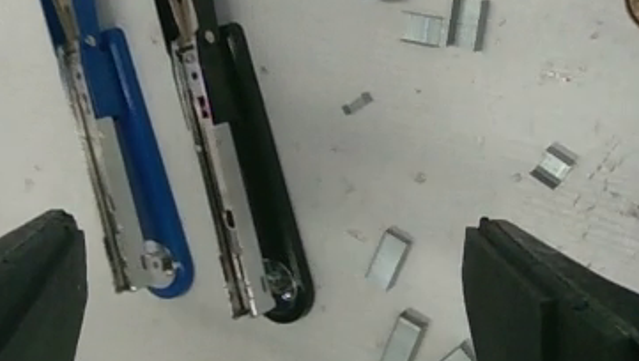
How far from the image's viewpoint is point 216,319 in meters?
0.430

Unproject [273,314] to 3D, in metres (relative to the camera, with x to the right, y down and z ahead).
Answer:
(-0.024, 0.068, 0.397)

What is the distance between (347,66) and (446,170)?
0.066m

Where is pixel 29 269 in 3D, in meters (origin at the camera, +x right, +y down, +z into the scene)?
(-0.045, 0.014, 0.117)

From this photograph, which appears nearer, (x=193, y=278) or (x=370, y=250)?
(x=370, y=250)

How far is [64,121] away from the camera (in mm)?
457

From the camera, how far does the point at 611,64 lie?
0.298 metres

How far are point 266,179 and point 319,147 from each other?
0.101 feet

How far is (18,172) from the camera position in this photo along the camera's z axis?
48.9 centimetres

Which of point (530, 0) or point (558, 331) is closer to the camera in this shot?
point (558, 331)

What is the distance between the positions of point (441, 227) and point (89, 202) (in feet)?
0.734

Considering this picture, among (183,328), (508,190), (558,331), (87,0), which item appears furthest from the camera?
(183,328)

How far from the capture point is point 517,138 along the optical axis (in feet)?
1.060

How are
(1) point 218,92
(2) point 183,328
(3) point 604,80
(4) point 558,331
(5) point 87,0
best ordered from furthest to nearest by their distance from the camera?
(2) point 183,328
(5) point 87,0
(1) point 218,92
(3) point 604,80
(4) point 558,331

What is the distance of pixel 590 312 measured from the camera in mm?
96

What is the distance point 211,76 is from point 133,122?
0.248 ft

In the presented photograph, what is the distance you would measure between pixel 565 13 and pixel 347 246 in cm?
14.9

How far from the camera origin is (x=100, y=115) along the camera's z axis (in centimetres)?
40.5

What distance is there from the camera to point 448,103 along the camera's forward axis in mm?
334

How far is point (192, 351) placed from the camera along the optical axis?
0.445m

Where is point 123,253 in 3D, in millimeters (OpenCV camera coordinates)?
(-106, 39, 413)

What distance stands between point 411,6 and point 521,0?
0.156 feet

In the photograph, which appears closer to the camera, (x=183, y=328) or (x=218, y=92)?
(x=218, y=92)
